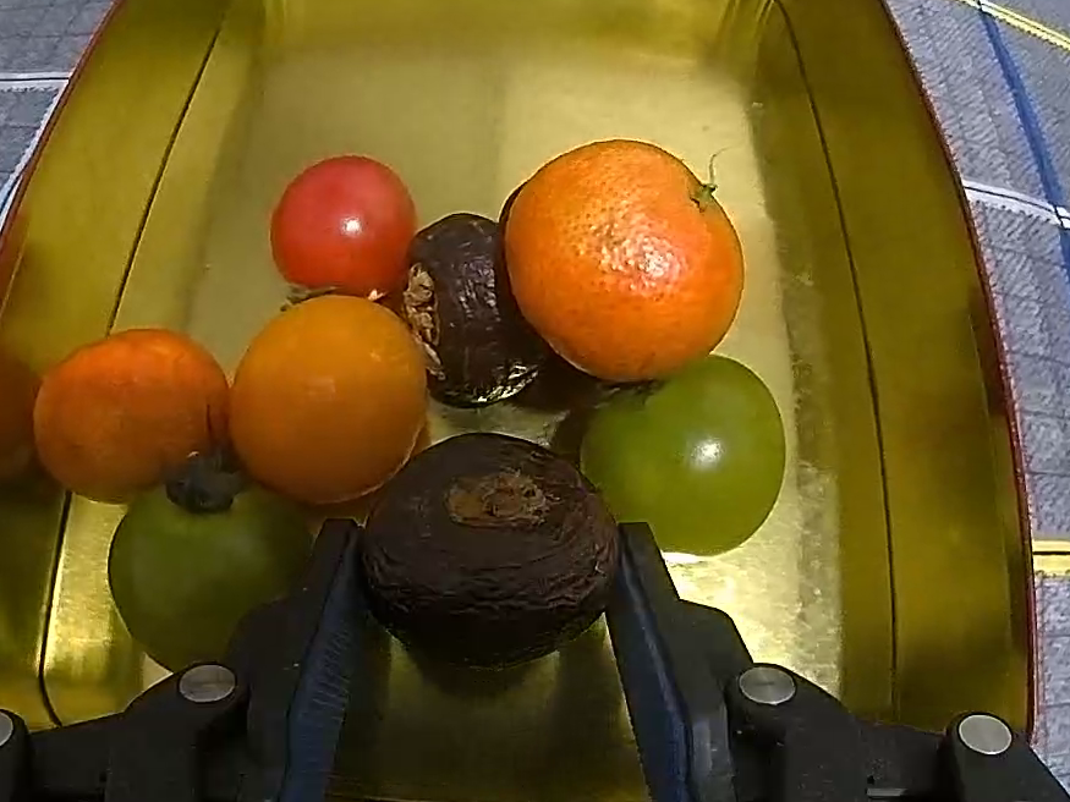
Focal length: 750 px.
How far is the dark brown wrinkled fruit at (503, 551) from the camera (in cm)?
10.8
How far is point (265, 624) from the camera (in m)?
0.087
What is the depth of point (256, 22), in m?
0.202
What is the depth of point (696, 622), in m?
0.087
